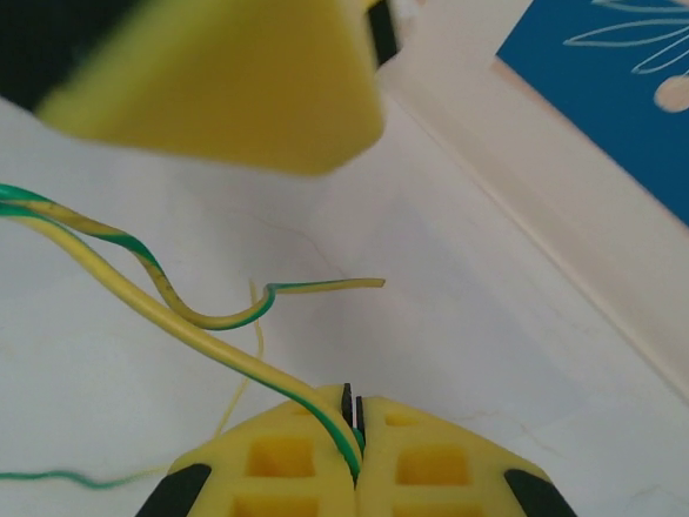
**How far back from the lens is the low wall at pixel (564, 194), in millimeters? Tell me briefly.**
Close to 564 mm.

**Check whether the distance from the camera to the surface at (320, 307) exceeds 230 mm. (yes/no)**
Yes.

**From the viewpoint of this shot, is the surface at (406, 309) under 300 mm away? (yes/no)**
No.

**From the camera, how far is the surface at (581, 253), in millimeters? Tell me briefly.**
The depth is 573 mm.

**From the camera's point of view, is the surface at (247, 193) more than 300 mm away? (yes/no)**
Yes.

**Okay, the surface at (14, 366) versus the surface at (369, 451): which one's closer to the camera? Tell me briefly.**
It looks like the surface at (369, 451) is nearer.

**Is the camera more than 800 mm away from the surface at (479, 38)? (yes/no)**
No.

